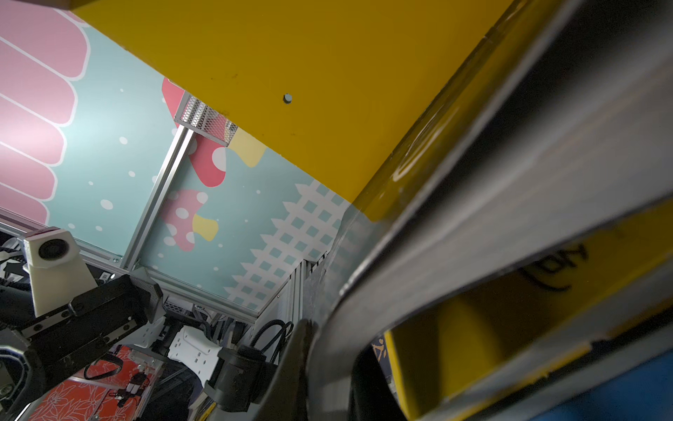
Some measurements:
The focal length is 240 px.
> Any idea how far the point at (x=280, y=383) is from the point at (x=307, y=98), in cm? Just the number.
15.3
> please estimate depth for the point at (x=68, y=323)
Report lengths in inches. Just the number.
9.9
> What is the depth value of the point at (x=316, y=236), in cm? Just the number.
68.8
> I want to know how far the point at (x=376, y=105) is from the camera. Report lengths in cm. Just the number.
17.0
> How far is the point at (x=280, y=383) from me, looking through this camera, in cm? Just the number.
6.6
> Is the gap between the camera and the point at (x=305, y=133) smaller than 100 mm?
no
